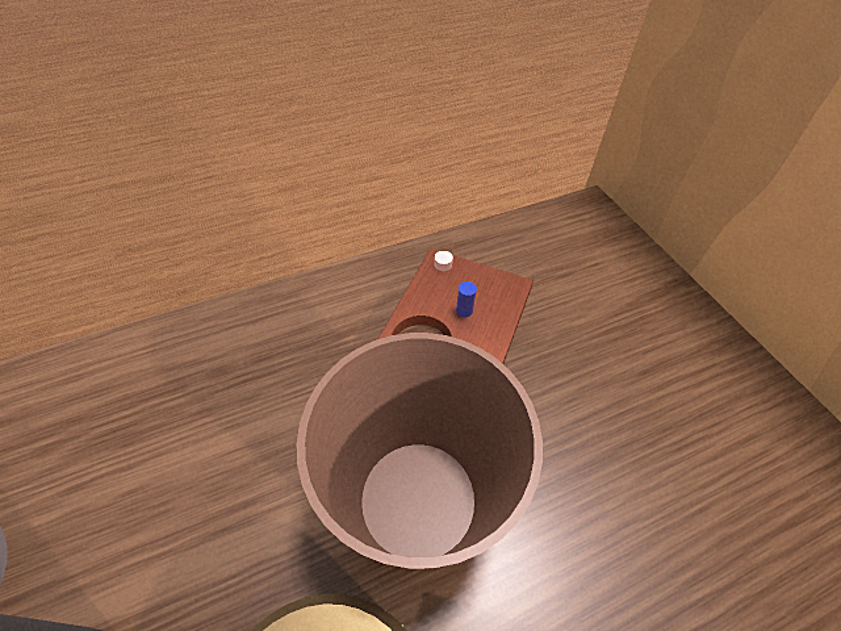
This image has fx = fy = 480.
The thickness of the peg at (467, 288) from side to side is 0.4 in.
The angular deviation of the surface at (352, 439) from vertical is 9 deg.
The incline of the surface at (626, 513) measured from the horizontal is 0 deg.
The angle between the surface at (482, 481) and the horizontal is 81 deg.
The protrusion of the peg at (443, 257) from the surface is 0.3 in.
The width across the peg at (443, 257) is 0.5 in.
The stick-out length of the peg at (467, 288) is 0.9 in.
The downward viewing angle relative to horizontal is 53 deg.
